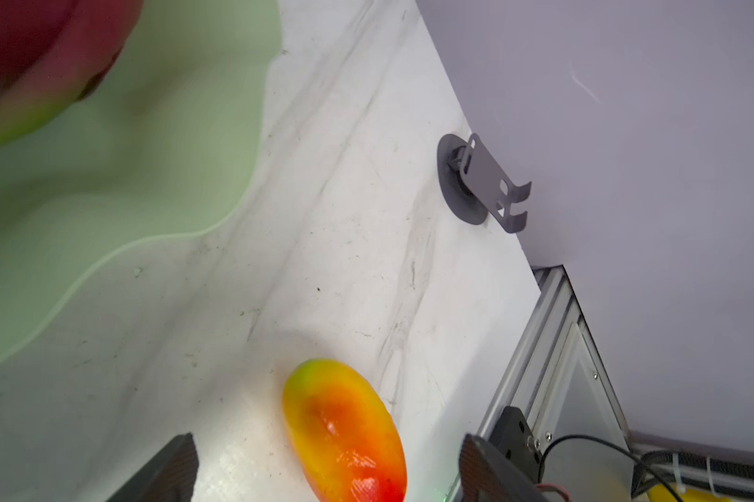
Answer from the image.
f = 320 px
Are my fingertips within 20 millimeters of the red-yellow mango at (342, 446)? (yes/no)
No.
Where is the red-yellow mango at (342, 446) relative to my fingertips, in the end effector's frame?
Right 5 millimeters, down 35 millimeters and forward 29 millimeters.
